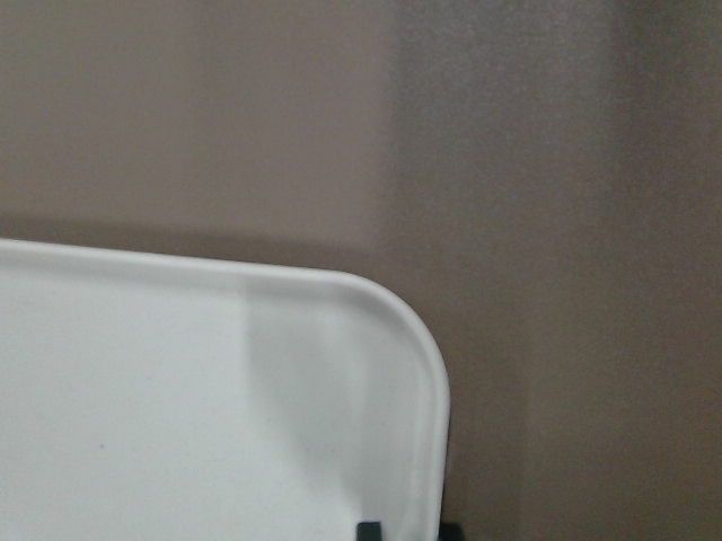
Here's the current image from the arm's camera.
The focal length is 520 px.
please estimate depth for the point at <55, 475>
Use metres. 0.181 m
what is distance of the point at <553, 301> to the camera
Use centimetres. 14.4 cm
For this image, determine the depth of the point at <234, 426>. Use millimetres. 167 mm
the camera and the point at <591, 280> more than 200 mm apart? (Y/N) N
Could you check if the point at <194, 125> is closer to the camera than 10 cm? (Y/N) N
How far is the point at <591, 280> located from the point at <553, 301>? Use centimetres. 1.1 cm
